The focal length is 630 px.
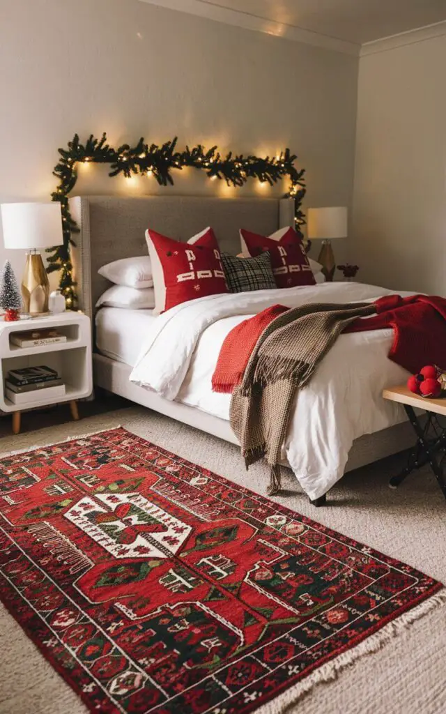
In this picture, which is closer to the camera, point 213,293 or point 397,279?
point 213,293

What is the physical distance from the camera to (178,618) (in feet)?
6.41

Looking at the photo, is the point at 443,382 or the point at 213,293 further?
the point at 213,293

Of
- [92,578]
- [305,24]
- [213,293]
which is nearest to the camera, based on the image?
[92,578]

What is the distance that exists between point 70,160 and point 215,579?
9.38 ft

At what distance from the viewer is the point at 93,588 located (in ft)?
6.92

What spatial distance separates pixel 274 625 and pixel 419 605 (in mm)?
476

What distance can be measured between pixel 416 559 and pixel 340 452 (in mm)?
497

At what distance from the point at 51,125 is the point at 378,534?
10.0 ft

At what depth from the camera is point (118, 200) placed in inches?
163

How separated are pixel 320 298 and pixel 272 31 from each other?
249 centimetres

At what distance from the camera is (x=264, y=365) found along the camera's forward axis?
2.75 meters

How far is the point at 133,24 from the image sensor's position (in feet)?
13.6

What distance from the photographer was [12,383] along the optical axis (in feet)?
12.0

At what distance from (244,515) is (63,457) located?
1102mm

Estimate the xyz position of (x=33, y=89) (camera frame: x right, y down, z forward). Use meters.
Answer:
(-1.13, -1.59, 3.78)

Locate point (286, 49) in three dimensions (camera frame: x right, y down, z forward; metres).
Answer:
(0.51, -2.45, 5.06)

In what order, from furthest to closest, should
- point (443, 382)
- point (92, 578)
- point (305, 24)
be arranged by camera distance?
point (305, 24)
point (443, 382)
point (92, 578)

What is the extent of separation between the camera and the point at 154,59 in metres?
4.31

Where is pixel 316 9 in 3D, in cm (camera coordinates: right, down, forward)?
(68, -252, 460)

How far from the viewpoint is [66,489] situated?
2855 millimetres

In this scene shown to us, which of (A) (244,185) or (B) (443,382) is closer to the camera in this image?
(B) (443,382)

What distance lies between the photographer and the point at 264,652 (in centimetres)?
180
